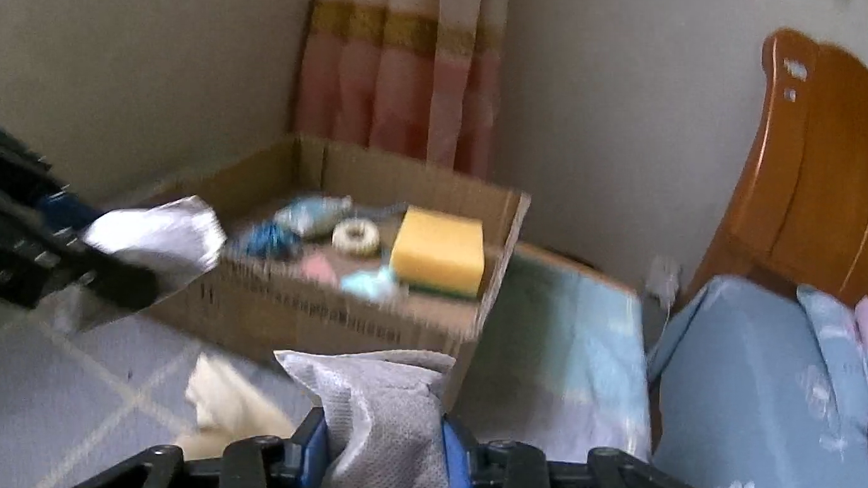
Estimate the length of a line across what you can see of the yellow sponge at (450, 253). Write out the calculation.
Physical size ≈ 7.0 cm
Endpoints: (395, 241), (484, 261)
Apparent size = √((484 − 395)² + (261 − 241)²) = 91 px
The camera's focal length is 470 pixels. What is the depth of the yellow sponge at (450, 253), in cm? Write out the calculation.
Distance from the camera = focal length × physical size ÷ apparent size = 470 × 7.0 ÷ 91 = 36.2 cm
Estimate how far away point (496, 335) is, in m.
0.36
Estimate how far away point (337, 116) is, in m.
0.77
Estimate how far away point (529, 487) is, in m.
0.08
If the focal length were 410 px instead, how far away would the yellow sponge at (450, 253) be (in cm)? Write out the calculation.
Distance from the camera = focal length × physical size ÷ apparent size = 410 × 7.0 ÷ 91 = 31.5 cm
